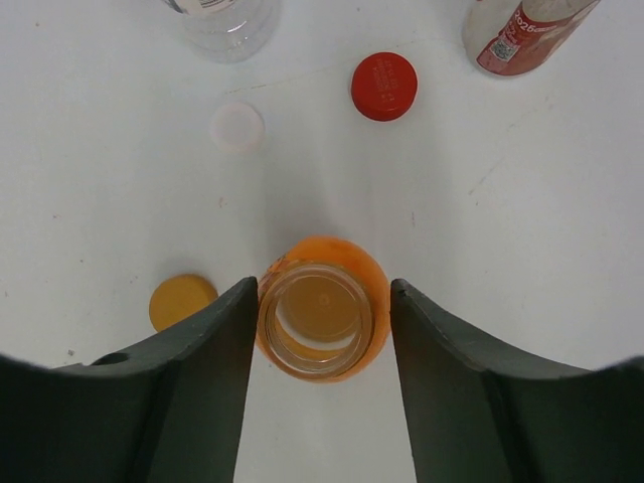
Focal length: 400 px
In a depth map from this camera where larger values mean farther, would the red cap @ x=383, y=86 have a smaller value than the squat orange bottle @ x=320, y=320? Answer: No.
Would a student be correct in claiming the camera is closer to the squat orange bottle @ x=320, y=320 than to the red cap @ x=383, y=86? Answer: Yes.
